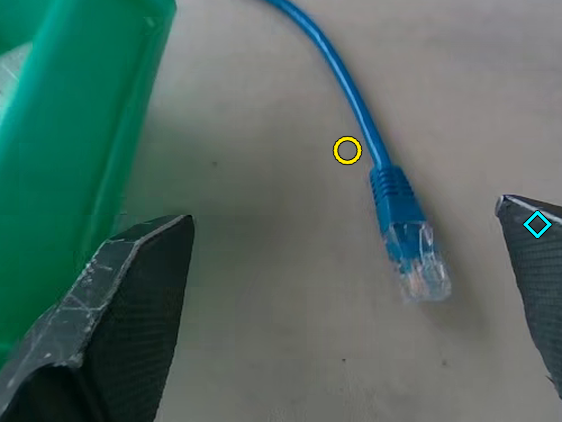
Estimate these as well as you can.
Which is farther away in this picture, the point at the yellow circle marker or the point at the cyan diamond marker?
point at the yellow circle marker
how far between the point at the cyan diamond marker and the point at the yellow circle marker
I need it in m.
0.067
